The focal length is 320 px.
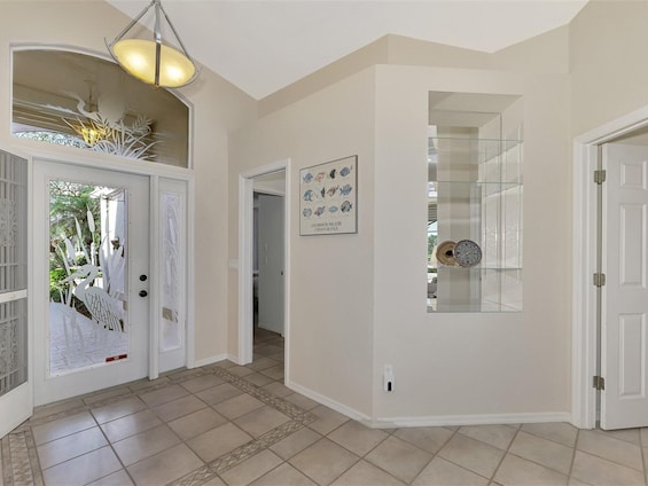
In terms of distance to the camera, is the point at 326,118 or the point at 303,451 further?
the point at 326,118

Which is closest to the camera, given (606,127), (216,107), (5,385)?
(606,127)

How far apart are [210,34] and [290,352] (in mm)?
3155

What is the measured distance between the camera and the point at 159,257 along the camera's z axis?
3.37 m

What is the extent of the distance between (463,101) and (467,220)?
37.1 inches

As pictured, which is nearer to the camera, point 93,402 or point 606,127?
point 606,127

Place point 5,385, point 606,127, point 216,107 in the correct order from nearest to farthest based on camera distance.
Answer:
point 606,127
point 5,385
point 216,107

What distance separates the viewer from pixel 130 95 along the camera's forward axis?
3273 mm

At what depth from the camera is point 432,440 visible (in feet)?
7.06

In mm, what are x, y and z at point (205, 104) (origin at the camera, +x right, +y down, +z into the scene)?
(-1301, -1536, 3651)

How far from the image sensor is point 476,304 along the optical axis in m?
2.42

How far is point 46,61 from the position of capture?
2777 mm

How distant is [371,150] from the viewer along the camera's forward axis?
2.36 m

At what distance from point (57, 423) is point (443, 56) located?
4289 millimetres

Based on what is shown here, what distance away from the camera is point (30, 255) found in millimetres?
2681

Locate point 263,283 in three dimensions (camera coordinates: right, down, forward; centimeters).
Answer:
(-91, 62, 496)

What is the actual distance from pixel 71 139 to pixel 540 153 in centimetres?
384

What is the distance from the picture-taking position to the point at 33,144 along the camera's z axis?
2.68m

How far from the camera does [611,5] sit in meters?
2.00

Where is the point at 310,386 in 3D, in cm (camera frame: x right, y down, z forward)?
(-11, 127, 285)

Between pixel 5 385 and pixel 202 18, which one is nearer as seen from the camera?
pixel 5 385

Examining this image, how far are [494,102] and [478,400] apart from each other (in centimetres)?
229

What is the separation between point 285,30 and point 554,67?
2322 mm
